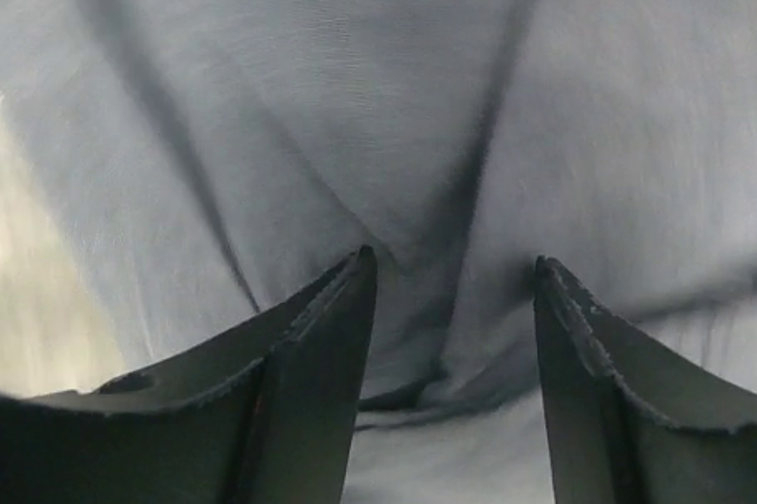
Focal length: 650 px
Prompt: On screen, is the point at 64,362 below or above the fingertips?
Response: below

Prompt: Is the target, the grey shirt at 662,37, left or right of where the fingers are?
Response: right

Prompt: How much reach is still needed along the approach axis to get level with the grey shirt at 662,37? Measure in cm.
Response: 4.1

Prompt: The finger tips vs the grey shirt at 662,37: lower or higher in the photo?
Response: lower

